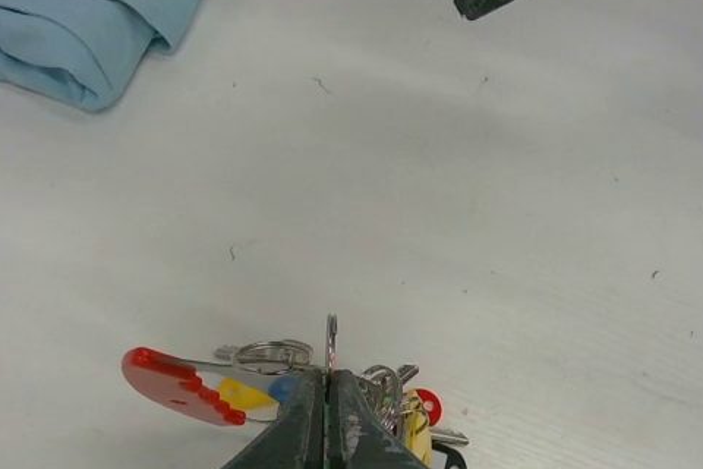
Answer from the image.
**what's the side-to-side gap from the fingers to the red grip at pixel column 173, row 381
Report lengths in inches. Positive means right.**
-2.0

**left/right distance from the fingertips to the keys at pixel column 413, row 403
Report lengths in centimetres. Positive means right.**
4.3

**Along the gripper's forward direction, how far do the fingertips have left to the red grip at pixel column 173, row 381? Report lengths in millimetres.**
23

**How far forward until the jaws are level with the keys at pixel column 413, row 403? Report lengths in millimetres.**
68

